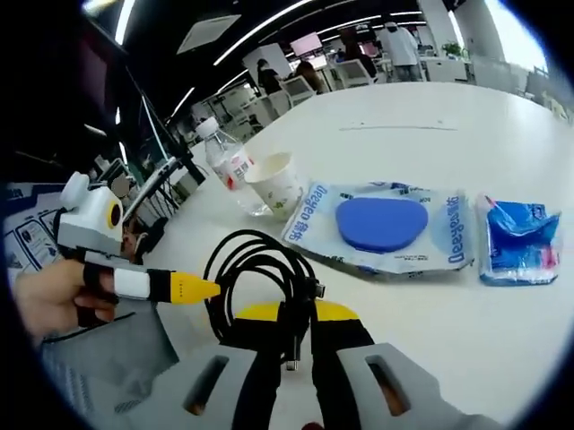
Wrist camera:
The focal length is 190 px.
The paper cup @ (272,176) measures 57mm across.
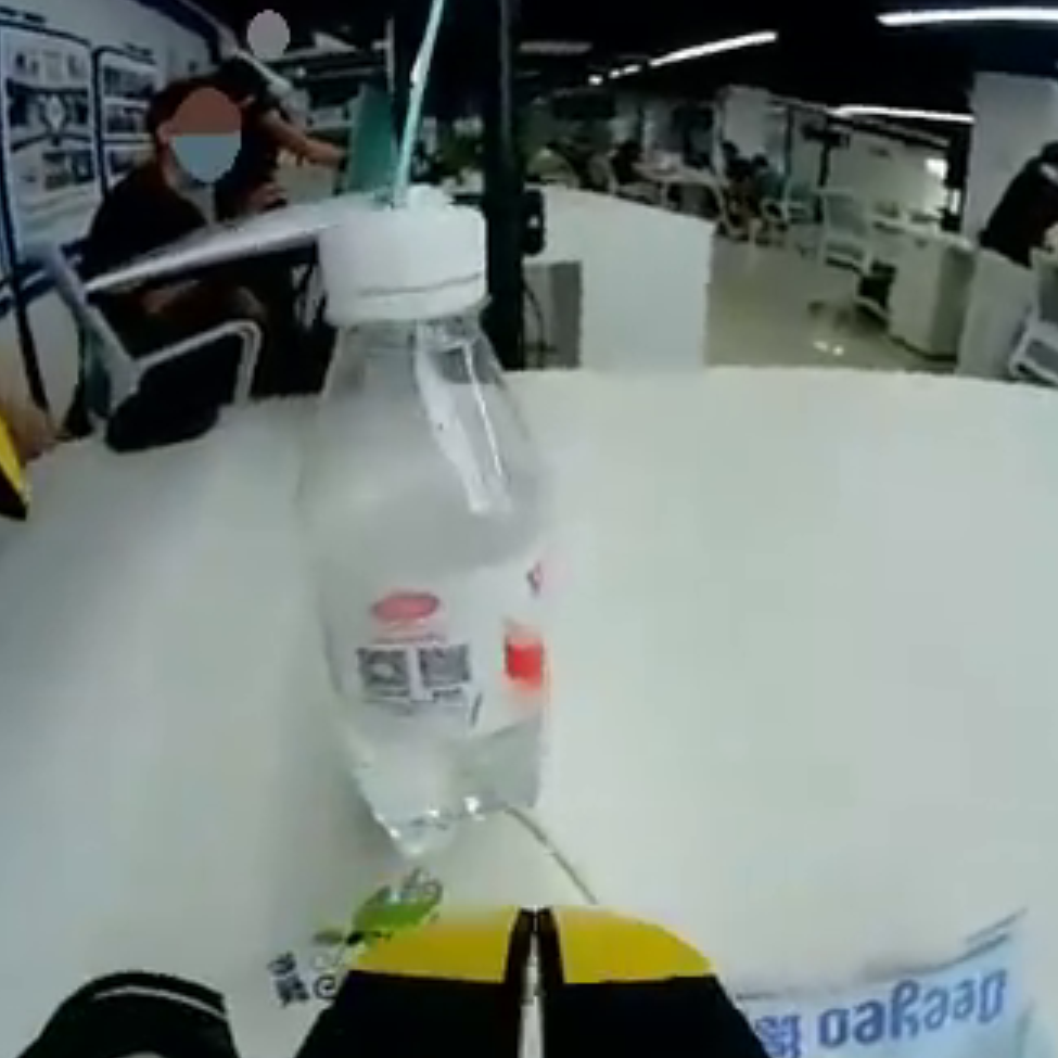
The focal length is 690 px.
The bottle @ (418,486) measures 51mm across.
